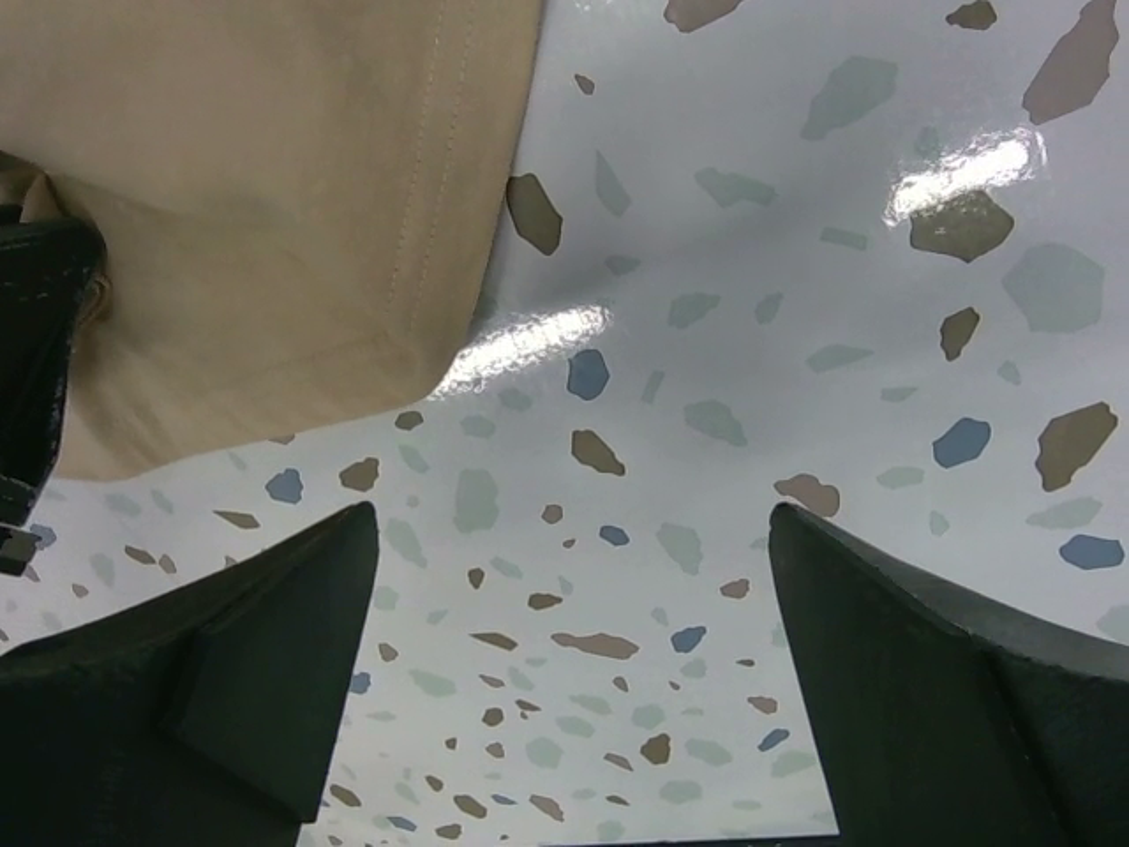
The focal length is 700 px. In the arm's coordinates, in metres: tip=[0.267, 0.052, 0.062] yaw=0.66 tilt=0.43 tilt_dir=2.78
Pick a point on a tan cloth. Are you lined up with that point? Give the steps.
Tan cloth: at (288, 166)
Going straight down, the gripper lands at: (619, 404)
Error right in the picture ≈ -0.083 m
Error up in the picture ≈ 0.062 m
Picture right, in the arm's axes = (cos(yaw), sin(yaw)) = (cos(0.66), sin(0.66)) = (0.790, 0.613)
Picture up, in the arm's axes = (-sin(yaw), cos(yaw)) = (-0.613, 0.790)
Move = error right * picture right + error up * picture up = -0.083 * (0.790, 0.613) + 0.062 * (-0.613, 0.790) = (-0.104, -0.002) m
Target = tip + move = (0.267, 0.052) + (-0.104, -0.002) = (0.163, 0.050) m
Distance to move = sqrt((-0.104)^2 + (-0.002)^2) = 0.104 m
Lined up (within 0.02 m)? 0.104 >= 0.02, so no
